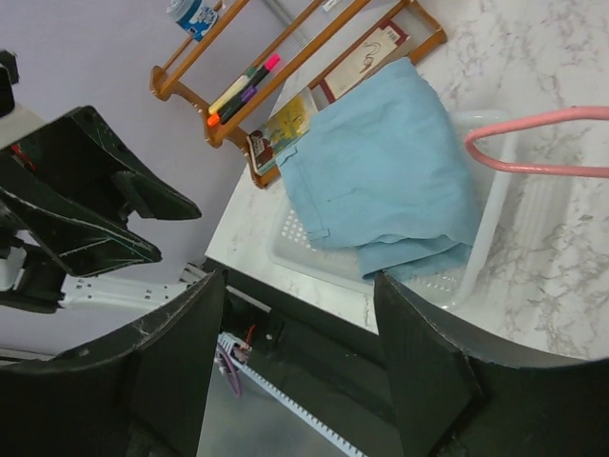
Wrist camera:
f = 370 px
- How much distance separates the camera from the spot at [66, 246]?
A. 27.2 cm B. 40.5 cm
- A
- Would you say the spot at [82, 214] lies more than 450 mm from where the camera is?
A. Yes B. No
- B
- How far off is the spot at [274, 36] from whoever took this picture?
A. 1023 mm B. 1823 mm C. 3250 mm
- A
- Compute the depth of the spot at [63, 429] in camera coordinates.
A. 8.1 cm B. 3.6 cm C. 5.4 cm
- C
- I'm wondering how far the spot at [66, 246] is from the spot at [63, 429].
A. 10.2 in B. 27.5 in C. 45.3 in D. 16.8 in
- A
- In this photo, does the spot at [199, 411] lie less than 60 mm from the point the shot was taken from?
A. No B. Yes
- A
